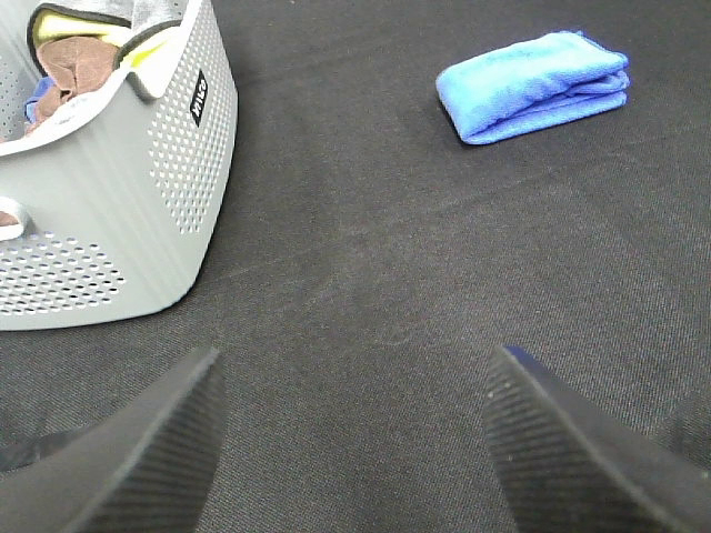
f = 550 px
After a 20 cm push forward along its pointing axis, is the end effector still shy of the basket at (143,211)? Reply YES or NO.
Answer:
YES
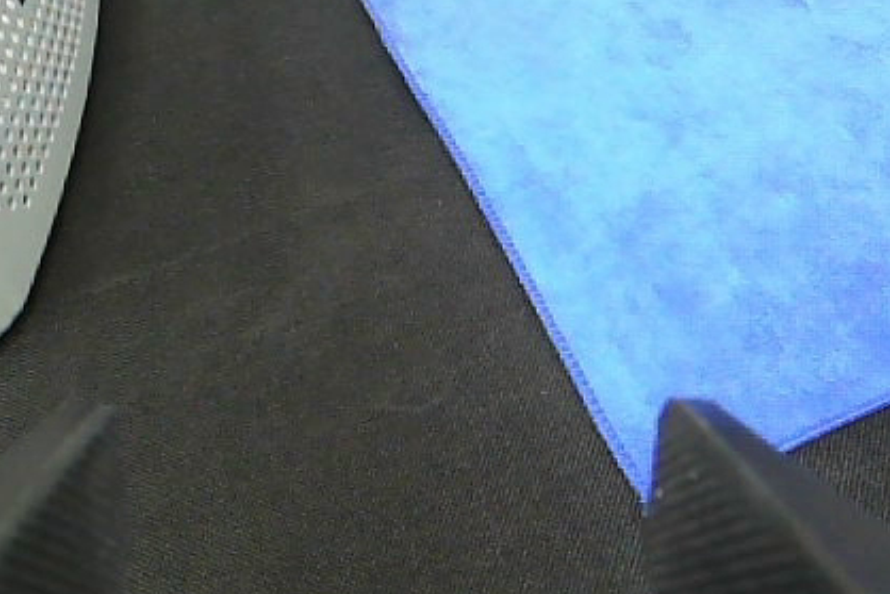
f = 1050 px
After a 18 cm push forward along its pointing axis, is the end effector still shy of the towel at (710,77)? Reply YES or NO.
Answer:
YES
